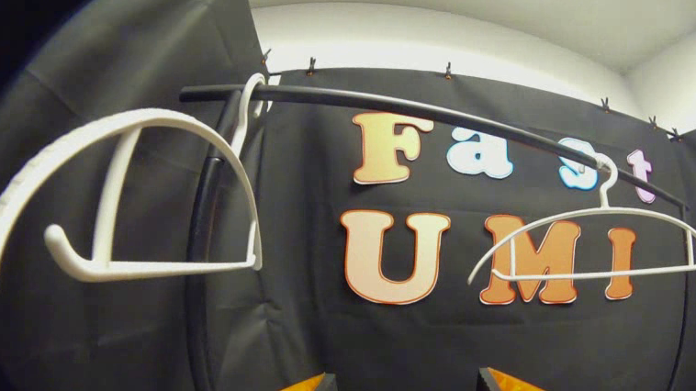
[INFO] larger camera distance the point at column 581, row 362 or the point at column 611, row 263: The point at column 611, row 263.
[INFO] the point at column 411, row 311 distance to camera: 81.9 cm.
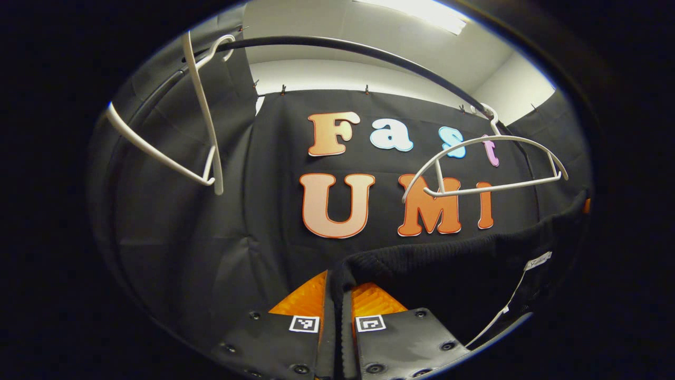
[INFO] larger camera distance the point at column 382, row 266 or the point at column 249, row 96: The point at column 249, row 96.
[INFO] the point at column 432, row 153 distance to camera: 77.6 cm.
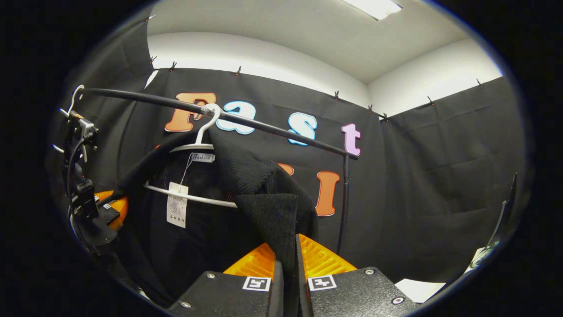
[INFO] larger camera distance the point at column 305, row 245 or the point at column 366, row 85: The point at column 366, row 85.
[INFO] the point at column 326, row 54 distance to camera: 173.9 cm.
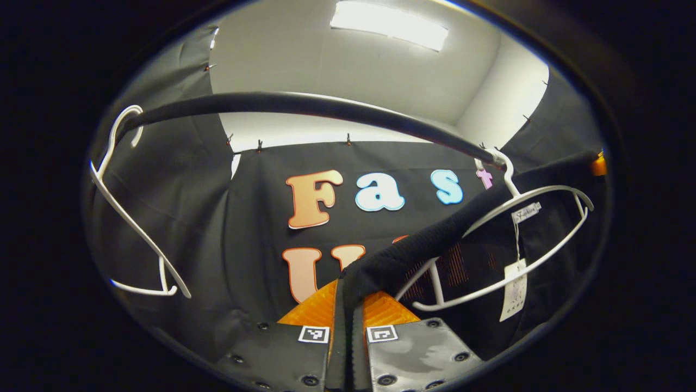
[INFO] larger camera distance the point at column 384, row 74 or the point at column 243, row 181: The point at column 384, row 74.
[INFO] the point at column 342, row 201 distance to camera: 78.4 cm.
